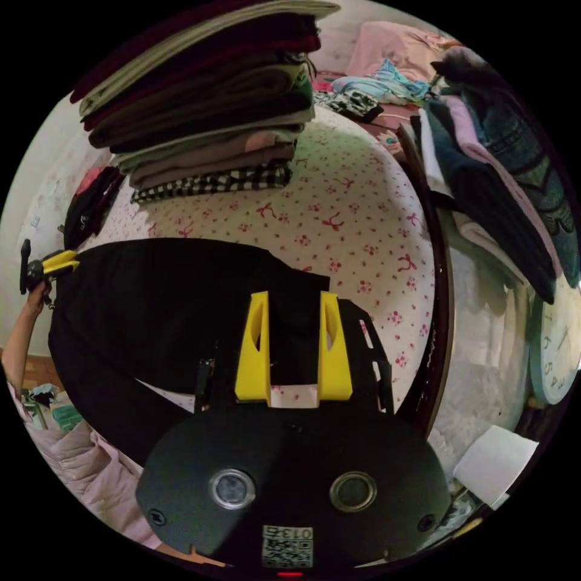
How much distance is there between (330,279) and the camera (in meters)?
0.212

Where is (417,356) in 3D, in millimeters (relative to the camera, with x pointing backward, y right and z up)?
(-183, 169, -82)

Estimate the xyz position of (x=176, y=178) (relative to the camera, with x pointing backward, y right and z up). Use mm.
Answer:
(-225, -213, 214)

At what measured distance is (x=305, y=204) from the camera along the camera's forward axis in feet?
0.782

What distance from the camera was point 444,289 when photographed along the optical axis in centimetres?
17.7

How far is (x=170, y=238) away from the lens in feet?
0.766

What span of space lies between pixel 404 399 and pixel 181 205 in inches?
19.56

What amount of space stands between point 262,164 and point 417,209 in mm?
271

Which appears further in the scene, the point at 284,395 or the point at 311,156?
the point at 311,156

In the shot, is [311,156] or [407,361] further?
[311,156]

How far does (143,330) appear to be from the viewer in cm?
19.9

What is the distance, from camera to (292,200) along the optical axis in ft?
0.792

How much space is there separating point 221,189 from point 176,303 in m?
0.208

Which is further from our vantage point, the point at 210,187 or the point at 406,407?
the point at 210,187

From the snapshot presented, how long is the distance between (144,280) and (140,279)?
1.1cm

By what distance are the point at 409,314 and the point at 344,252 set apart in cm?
12.3

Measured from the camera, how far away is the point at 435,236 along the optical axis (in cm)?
20.1

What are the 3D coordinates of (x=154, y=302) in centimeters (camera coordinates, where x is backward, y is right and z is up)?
(-20.7, -20.9, -1.1)

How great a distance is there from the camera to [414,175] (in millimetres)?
241

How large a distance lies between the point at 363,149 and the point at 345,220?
215 mm

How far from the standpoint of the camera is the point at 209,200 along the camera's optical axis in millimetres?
257
